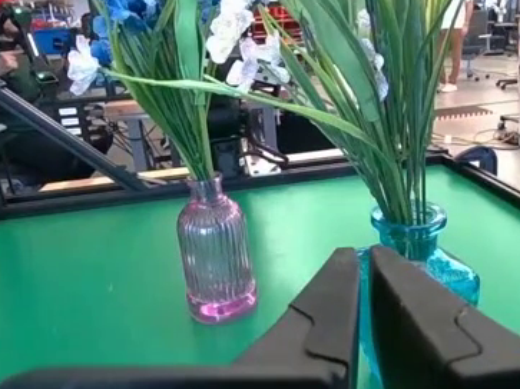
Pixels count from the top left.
the vases seen at (215, 256) width, estimated: 0.05m
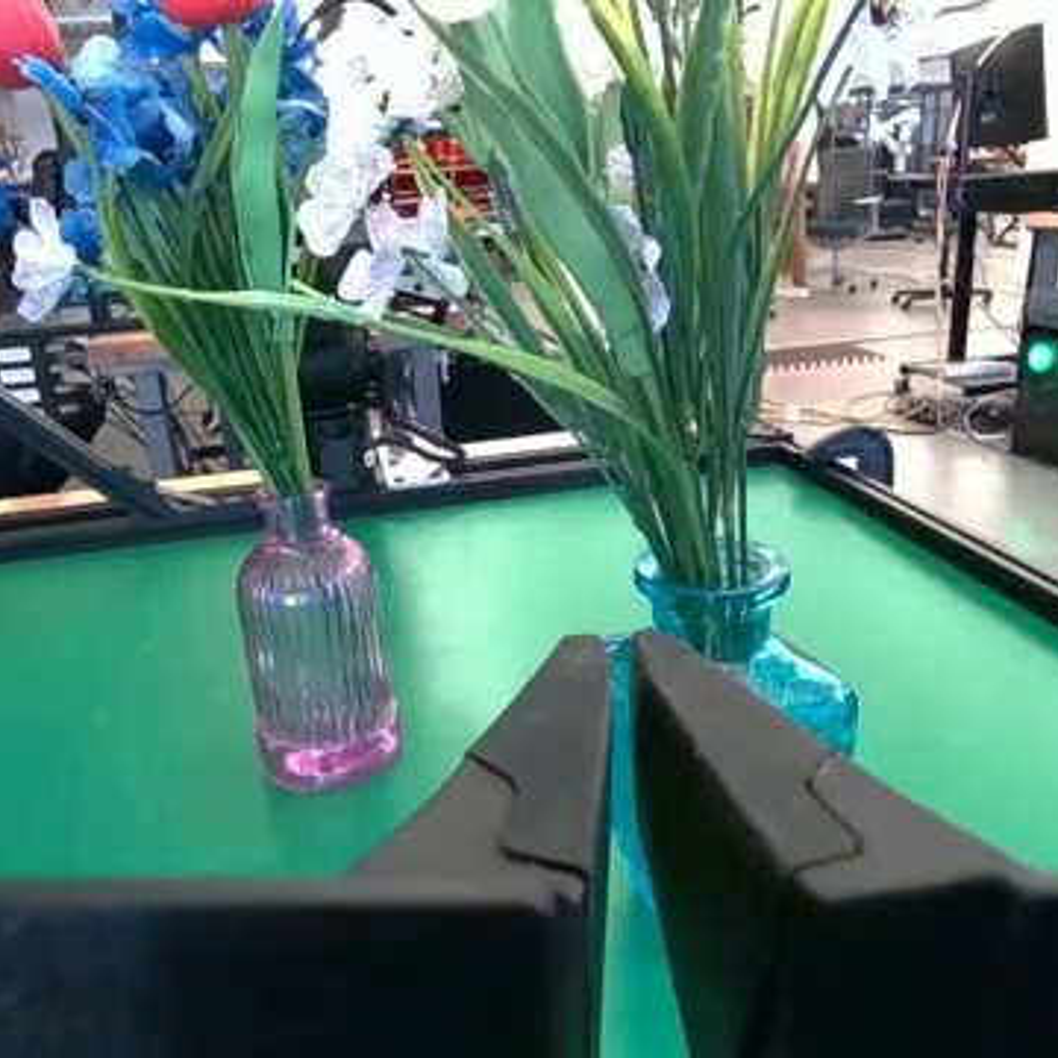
the pink vase seen at (315, 648) width, estimated: 0.06m
